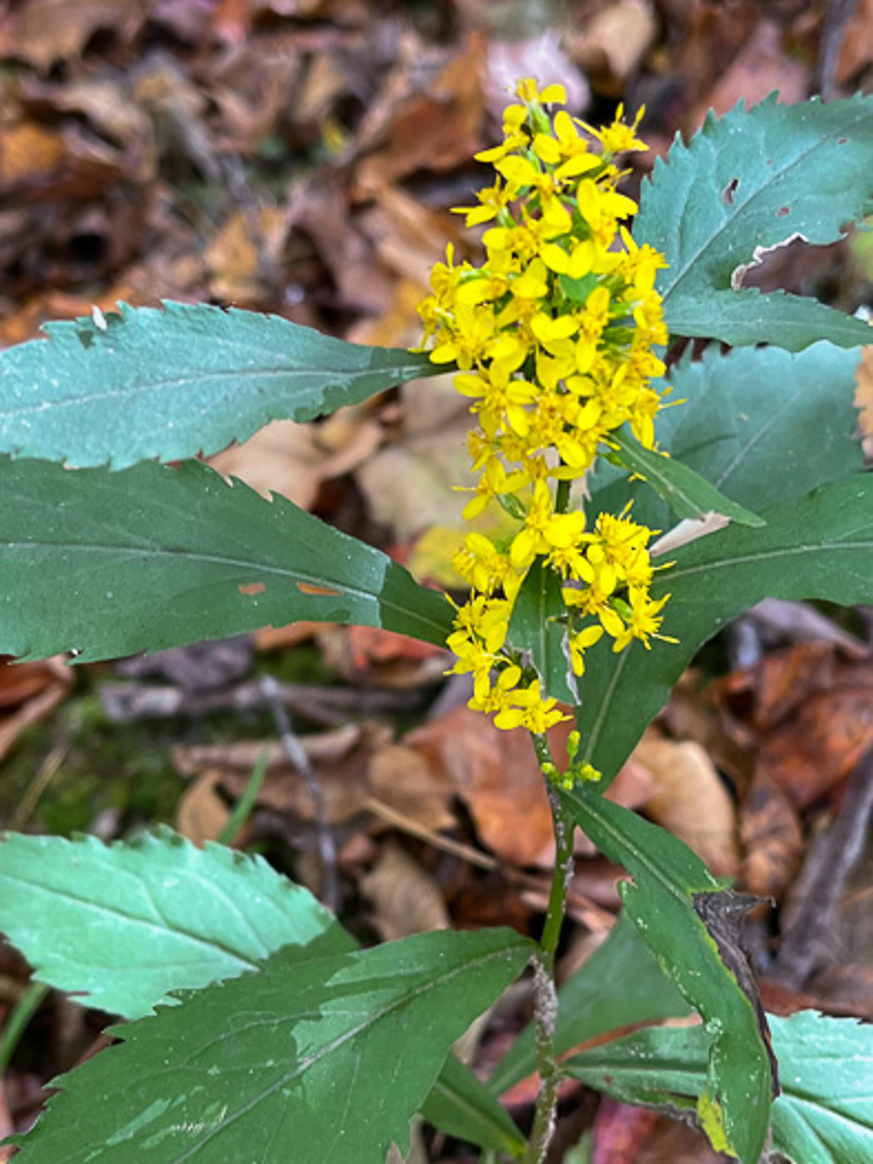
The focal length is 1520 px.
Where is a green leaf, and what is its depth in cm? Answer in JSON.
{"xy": [754, 426], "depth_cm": 24.4}
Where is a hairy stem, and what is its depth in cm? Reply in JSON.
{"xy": [546, 967], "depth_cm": 22.2}
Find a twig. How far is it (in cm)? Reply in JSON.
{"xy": [247, 701], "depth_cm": 32.4}
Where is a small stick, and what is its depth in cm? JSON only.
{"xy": [311, 790], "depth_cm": 30.0}
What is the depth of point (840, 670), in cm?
30.4
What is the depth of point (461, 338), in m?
0.192
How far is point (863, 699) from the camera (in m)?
0.299
